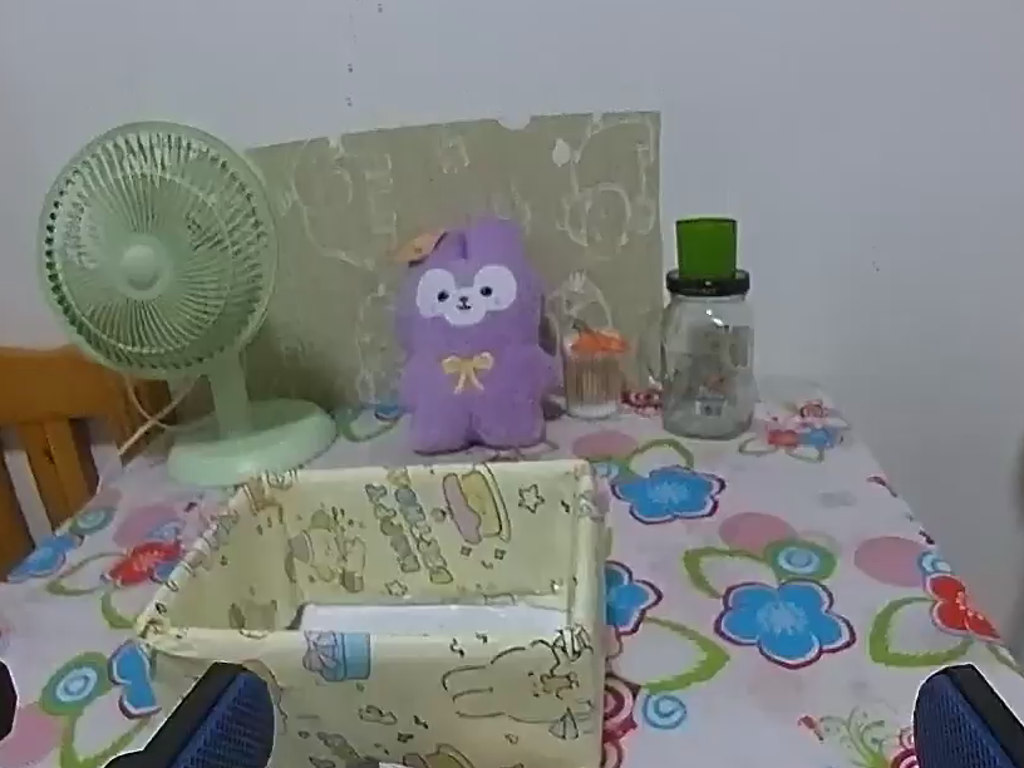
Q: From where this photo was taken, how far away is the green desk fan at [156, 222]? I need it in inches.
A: I'd say 19.9in.
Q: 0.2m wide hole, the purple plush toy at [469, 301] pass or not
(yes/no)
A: yes
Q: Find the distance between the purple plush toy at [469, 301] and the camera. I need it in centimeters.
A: Around 66.9cm.
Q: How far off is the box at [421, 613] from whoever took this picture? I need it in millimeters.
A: About 432mm.
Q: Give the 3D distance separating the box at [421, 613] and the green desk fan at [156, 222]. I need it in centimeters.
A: Just about 36.3cm.
